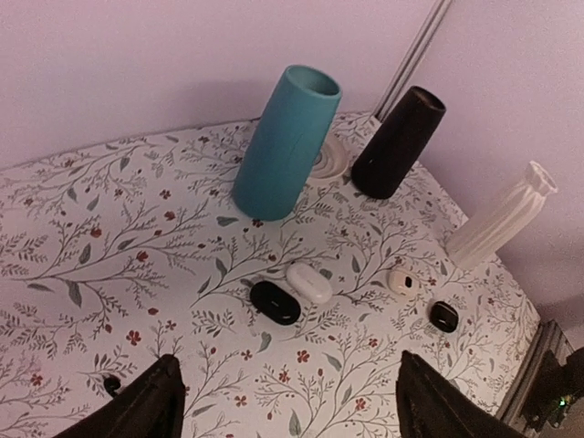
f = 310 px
Should the jaws be shifted right to match up with the black oval pod near (268, 298)?
no
Give the depth of the black oval pod near (268, 298) relative to the camera. Measure in centimeters.
~35.9 centimetres
